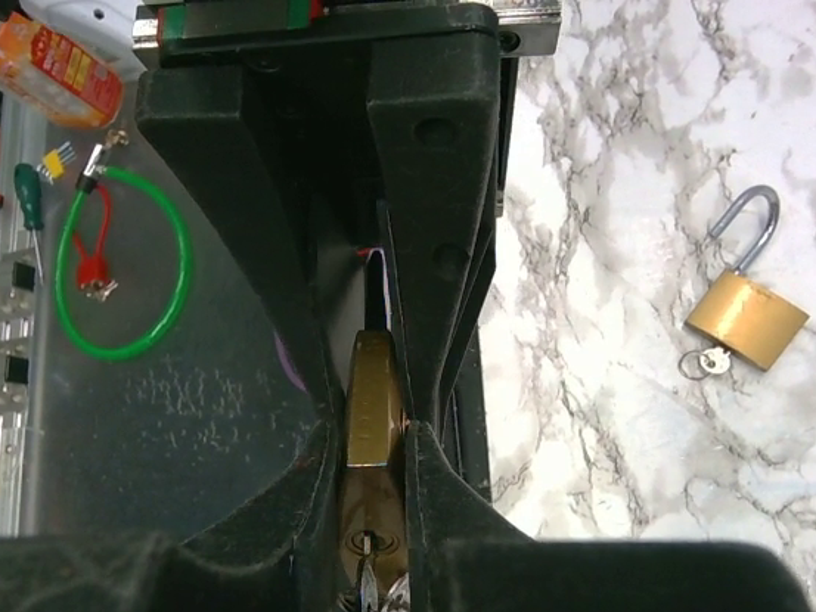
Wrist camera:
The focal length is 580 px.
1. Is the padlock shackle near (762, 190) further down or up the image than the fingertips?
up
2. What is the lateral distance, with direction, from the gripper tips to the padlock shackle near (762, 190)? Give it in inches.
11 in to the right
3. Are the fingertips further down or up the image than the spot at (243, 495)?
up
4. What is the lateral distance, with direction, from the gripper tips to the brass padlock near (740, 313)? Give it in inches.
10 in to the right
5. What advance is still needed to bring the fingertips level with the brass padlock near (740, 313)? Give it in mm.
~214 mm
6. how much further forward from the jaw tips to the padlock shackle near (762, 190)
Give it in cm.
~28 cm
